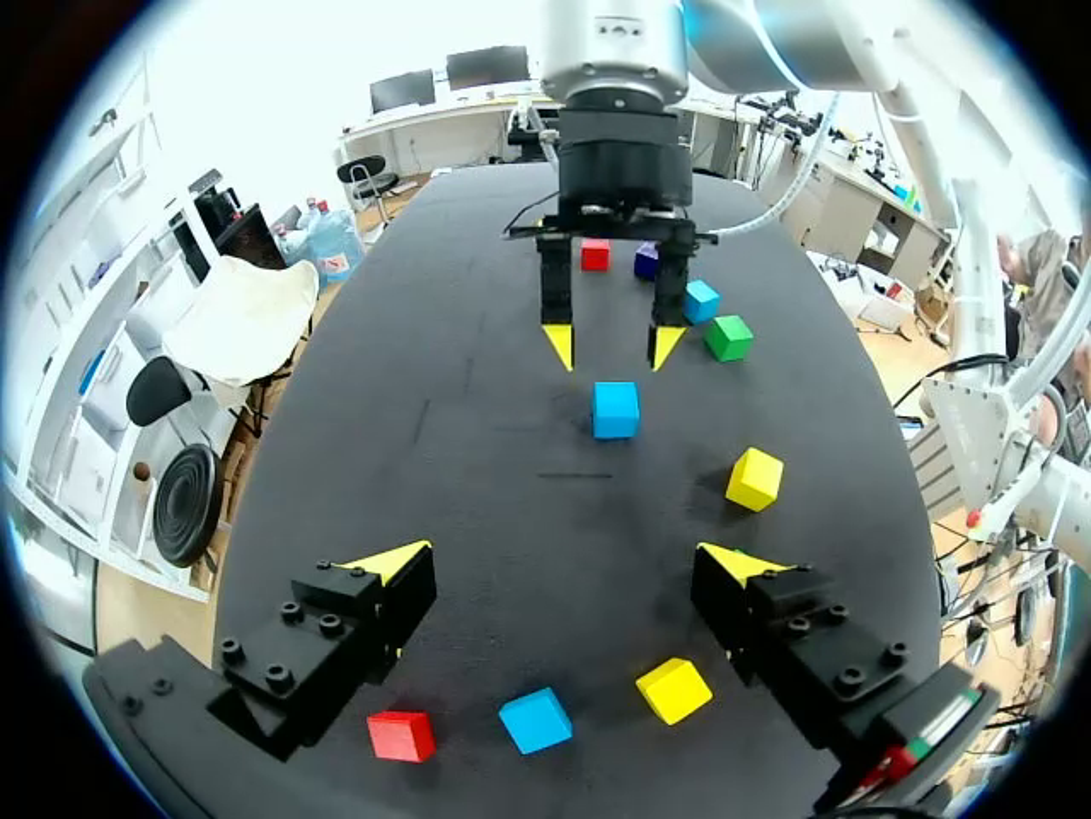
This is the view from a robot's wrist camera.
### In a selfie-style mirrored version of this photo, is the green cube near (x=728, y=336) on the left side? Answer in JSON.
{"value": "yes"}

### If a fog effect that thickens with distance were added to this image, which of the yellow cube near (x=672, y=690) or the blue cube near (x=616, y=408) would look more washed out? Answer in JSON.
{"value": "the blue cube"}

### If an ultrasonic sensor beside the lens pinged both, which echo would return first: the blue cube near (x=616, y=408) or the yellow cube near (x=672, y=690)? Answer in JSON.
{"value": "the yellow cube"}

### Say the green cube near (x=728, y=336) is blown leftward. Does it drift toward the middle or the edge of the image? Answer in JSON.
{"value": "the middle"}

